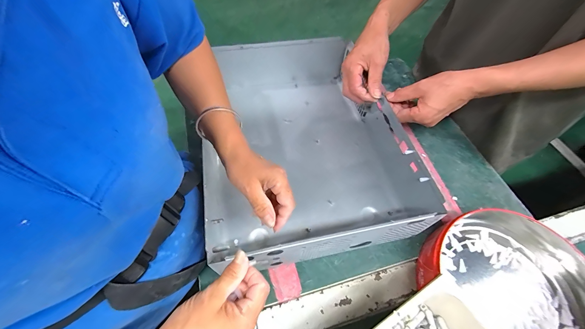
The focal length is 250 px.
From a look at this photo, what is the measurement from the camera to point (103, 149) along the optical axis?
167 mm

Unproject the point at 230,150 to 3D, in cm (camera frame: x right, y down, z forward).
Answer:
(-7.5, -1.7, 30.6)

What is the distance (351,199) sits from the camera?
0.464 m

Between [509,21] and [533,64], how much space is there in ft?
2.124

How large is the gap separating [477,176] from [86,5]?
0.611 metres

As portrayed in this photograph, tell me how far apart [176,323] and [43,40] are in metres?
0.222

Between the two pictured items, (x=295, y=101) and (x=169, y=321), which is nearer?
(x=169, y=321)

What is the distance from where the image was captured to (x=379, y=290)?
0.392 meters

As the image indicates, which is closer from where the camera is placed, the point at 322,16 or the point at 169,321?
the point at 169,321

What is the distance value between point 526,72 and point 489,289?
0.325m

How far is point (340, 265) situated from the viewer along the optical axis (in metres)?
0.408

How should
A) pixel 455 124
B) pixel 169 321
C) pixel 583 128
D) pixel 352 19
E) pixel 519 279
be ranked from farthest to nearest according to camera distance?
pixel 352 19, pixel 583 128, pixel 455 124, pixel 519 279, pixel 169 321

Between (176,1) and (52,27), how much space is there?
174 mm

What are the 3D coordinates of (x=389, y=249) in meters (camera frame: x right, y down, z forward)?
(0.161, 0.142, 0.420)

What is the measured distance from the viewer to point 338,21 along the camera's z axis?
7.457ft

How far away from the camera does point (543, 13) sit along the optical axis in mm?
665

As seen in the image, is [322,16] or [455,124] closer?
[455,124]

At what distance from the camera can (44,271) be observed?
0.143 meters

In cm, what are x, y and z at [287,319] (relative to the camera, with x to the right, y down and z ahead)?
(-0.7, 22.6, 36.7)

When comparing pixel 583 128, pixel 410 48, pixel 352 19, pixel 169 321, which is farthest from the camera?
pixel 352 19

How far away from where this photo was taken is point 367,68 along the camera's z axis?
0.451 m

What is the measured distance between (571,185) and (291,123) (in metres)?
1.494

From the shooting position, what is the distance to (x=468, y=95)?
1.246 feet
